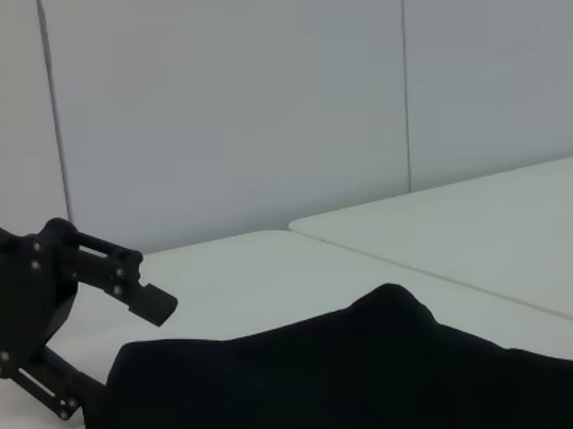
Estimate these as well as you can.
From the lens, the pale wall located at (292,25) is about 88.5 cm away.
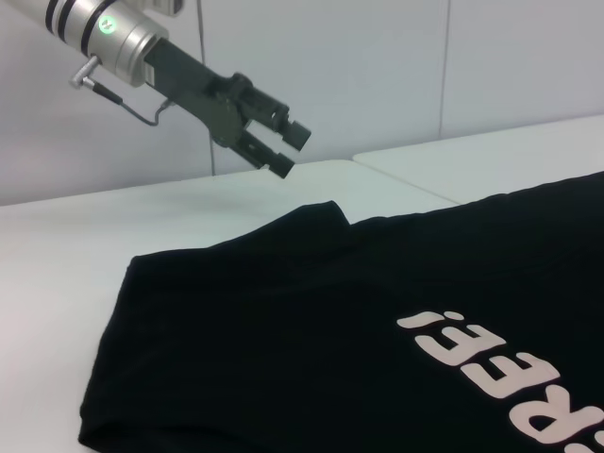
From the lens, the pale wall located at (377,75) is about 86.5 cm away.
